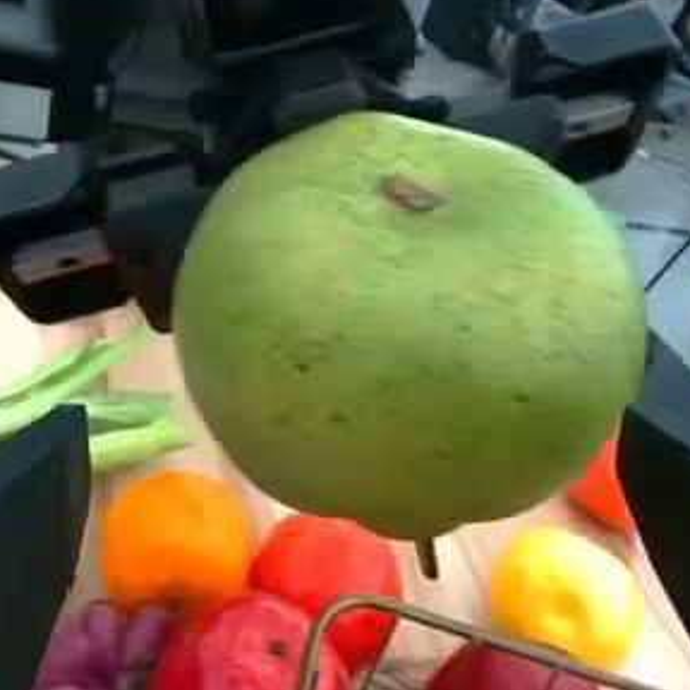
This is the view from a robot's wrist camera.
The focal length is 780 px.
Q: If the photo is rotated 180 degrees, on which side of the orange at pixel (x=173, y=537) does the yellow lemon appear, left or right?
A: left
Q: If the yellow lemon swapped spots with whatever lies at the centre of the frame, would the centre item head left or right?
A: right
